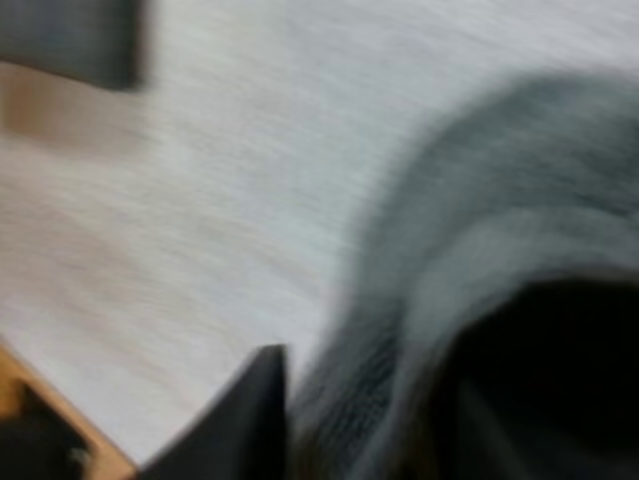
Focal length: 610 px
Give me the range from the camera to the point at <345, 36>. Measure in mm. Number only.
239

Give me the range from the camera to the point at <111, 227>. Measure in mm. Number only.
325

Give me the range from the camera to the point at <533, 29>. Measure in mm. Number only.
202

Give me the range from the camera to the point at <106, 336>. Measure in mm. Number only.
336

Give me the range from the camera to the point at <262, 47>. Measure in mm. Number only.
260

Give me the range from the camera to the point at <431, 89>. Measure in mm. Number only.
222

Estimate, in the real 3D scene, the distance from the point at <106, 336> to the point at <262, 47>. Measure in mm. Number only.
180

